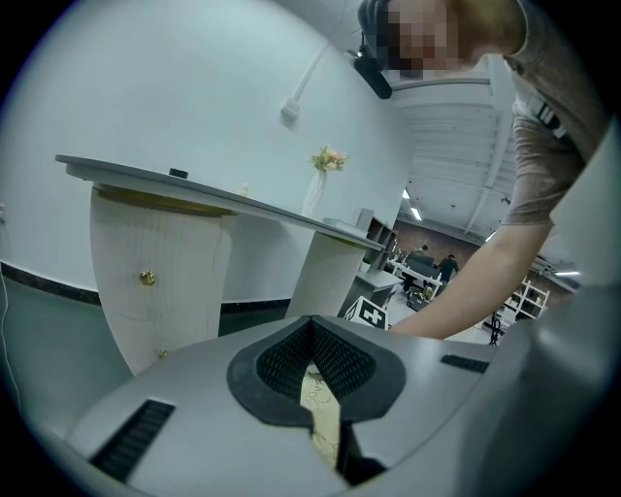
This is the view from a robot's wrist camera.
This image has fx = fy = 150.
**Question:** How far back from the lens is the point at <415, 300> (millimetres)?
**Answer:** 2867 millimetres.

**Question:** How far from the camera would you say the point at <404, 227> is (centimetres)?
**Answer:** 479.0 centimetres.

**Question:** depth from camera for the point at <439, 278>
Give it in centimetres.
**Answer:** 281.1 centimetres.

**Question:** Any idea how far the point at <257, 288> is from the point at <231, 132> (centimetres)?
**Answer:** 91.6 centimetres.

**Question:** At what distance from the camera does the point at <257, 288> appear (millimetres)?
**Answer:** 954 millimetres.

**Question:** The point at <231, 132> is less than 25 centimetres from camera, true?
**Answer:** No.

